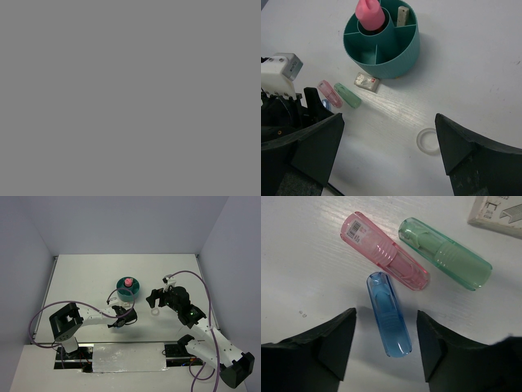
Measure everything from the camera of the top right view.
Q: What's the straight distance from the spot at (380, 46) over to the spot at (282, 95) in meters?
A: 0.186
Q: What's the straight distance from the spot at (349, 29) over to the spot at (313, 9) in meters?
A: 0.281
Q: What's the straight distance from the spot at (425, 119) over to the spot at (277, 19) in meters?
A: 0.594
